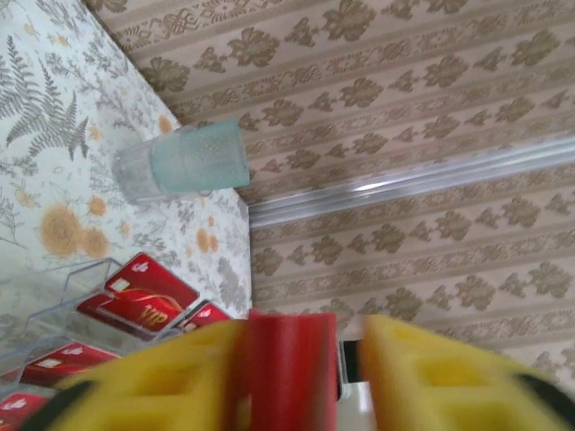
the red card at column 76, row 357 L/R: Left
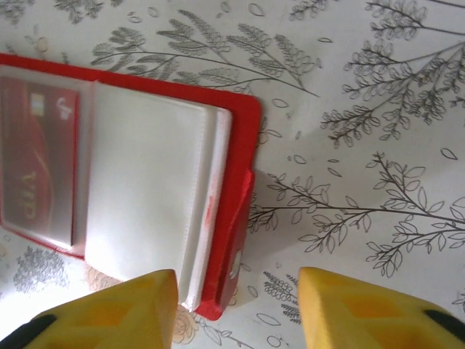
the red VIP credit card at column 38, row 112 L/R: Left
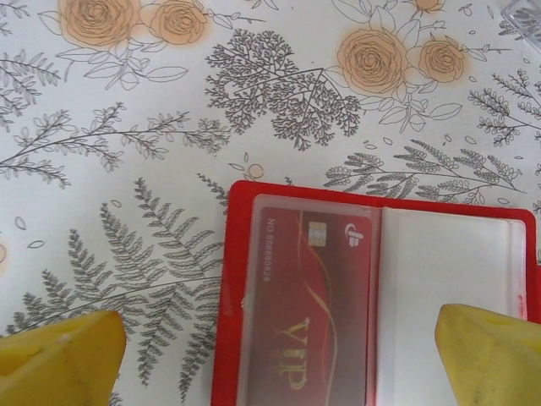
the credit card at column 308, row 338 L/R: Right
